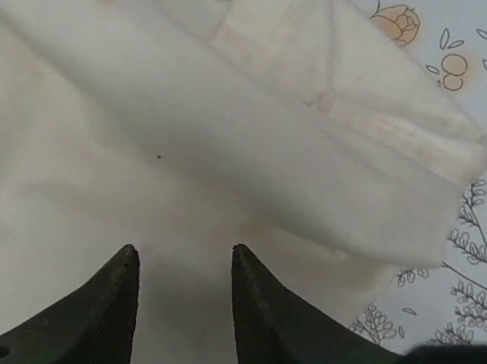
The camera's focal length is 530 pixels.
### Say whether the cloth at column 59, row 71 is less than 4.6 centimetres from the pincer tips. (yes/no)
No

